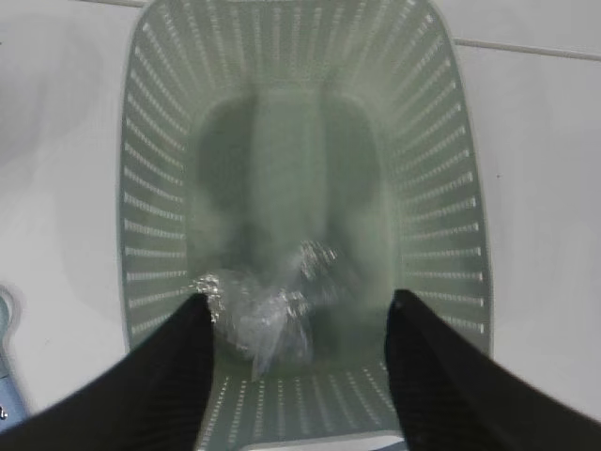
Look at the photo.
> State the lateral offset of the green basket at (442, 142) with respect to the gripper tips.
0.077 m right.
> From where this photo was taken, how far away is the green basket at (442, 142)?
That's 0.237 m.
